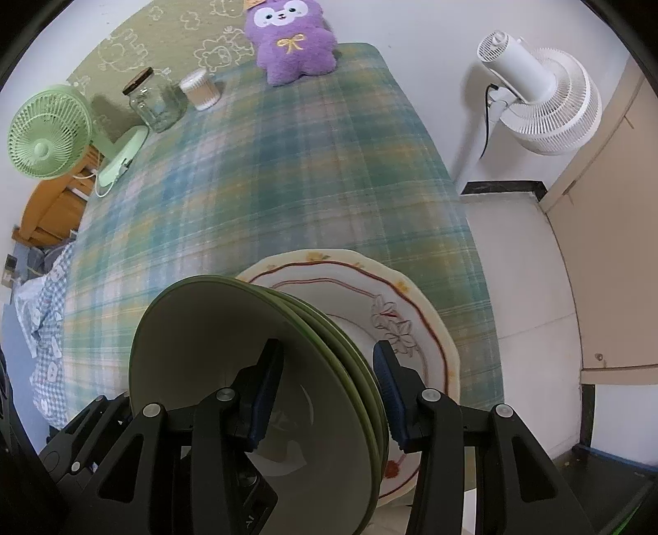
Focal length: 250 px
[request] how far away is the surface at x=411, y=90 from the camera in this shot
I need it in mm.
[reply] 483 mm
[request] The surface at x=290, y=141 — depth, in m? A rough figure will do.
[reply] 0.28 m
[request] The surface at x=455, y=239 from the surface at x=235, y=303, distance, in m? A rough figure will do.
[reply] 0.20 m
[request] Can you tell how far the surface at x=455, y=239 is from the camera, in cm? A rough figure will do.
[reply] 21 cm
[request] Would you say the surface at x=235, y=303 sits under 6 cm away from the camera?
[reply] no
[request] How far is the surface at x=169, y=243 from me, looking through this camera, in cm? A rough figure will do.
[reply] 27 cm
